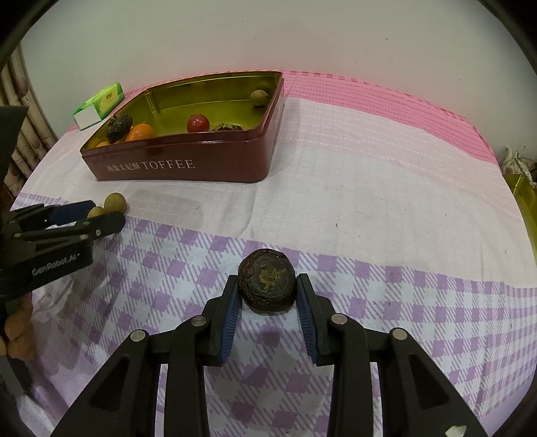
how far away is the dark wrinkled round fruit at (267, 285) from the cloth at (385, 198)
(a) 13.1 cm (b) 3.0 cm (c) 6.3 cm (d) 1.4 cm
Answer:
a
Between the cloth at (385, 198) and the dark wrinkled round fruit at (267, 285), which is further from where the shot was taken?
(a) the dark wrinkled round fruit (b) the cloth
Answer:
b
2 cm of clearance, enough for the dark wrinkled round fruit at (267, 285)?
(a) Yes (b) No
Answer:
b
